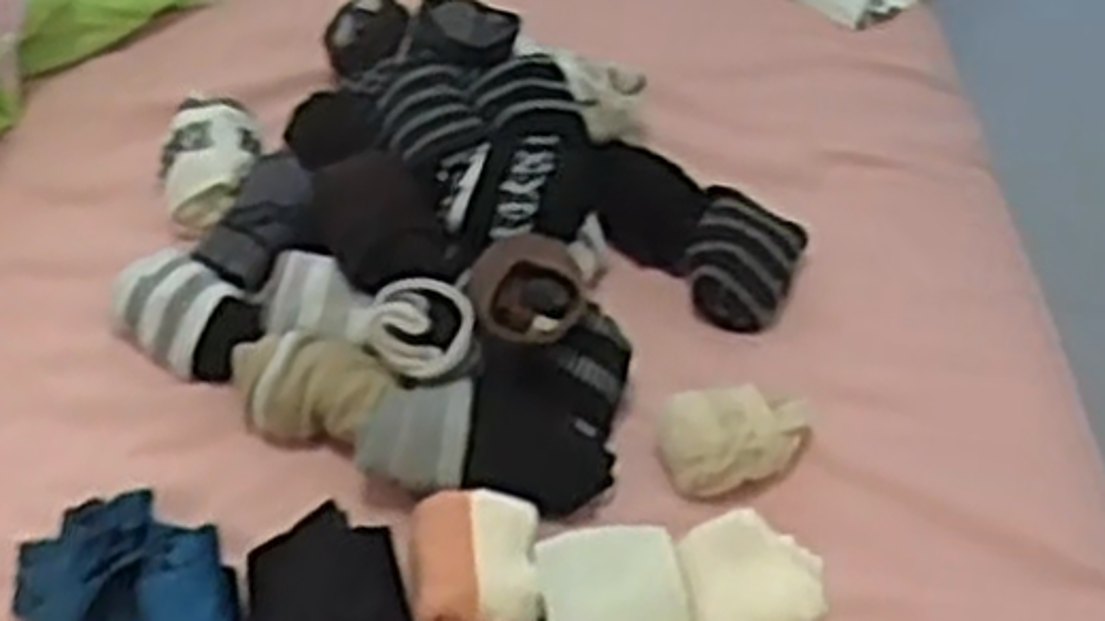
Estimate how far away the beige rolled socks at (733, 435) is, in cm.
83.5
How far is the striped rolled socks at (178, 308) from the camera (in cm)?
89.3
